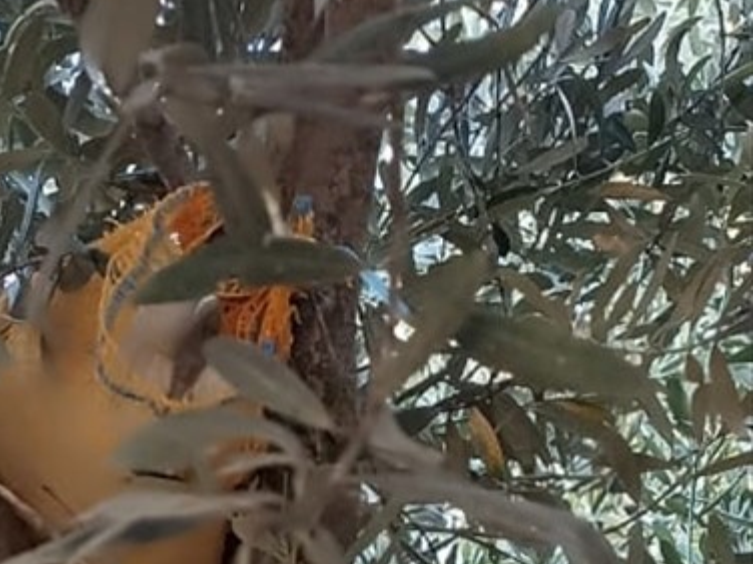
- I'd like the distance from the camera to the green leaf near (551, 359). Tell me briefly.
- Roughly 115.6 cm from the viewpoint.
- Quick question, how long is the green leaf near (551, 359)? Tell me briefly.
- Roughly 7.5 cm at its longest.
